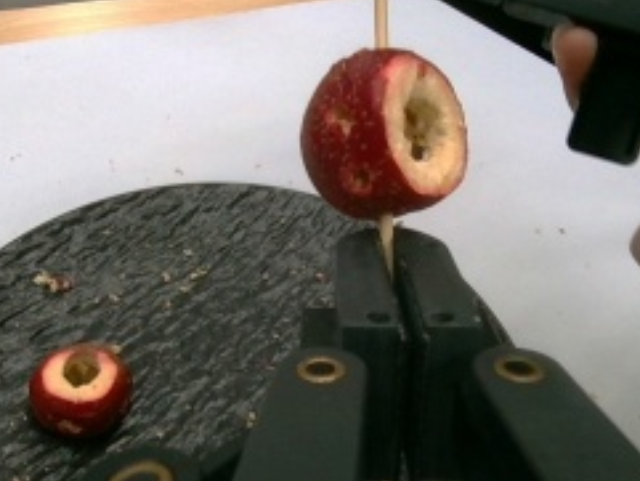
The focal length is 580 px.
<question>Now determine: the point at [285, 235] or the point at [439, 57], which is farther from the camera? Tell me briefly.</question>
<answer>The point at [439, 57], I'd say.</answer>
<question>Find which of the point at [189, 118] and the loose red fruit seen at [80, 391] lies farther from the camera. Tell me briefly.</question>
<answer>the point at [189, 118]</answer>
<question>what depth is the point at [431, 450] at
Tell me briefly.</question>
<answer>Its depth is about 7.9 centimeters.</answer>
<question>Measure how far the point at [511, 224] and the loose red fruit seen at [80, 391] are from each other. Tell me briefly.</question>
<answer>They're about 23.3 centimeters apart.</answer>
